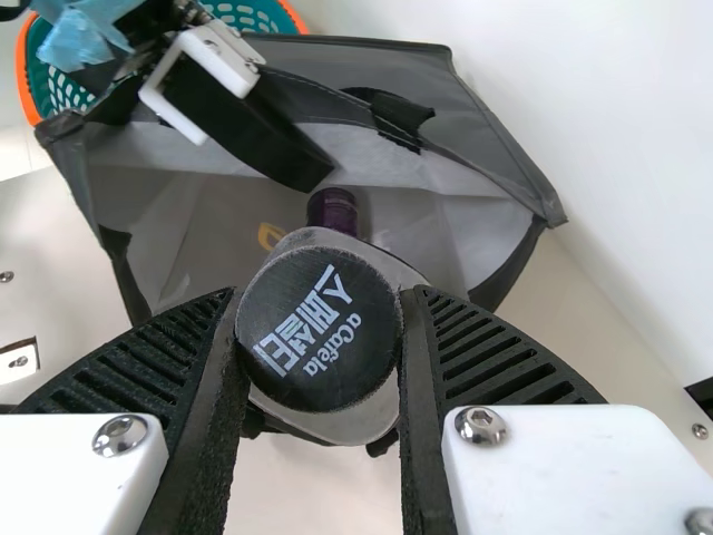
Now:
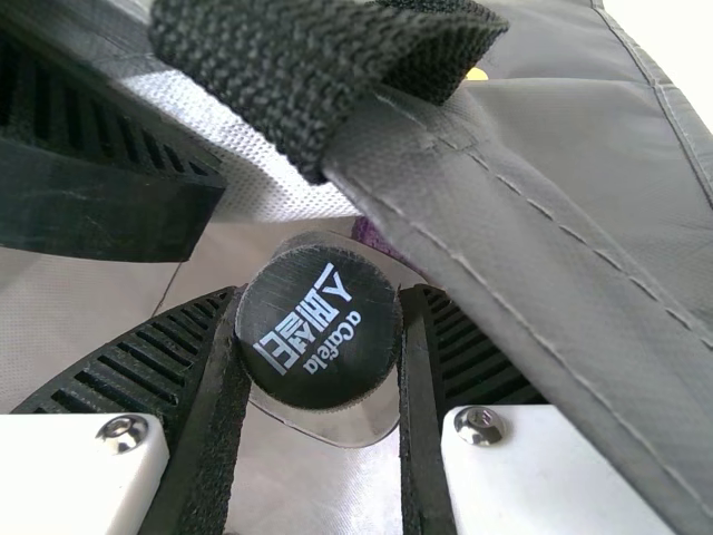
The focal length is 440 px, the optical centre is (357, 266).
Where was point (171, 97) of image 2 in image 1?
[314, 132]
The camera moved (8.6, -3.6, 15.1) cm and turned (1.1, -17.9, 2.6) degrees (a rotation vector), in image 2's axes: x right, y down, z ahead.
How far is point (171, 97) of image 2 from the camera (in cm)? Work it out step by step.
In image 1: (314, 132)
Lens distortion: small
With the camera's turn undone = (314, 132) rotated by (-1.1, 17.9, -2.6) degrees = (447, 138)
Disparity in x = 447 − 171 = 276 px
Pixels from centre = 447 − 357 = 90 px
Depth = (focal length × move right − pixels from centre × move ahead) ÷ disparity = (440 × 8.6 − 90 × 15.1) ÷ 276 = (3784 − 1359) ÷ 276 = 2425 ÷ 276 = 8.8 cm
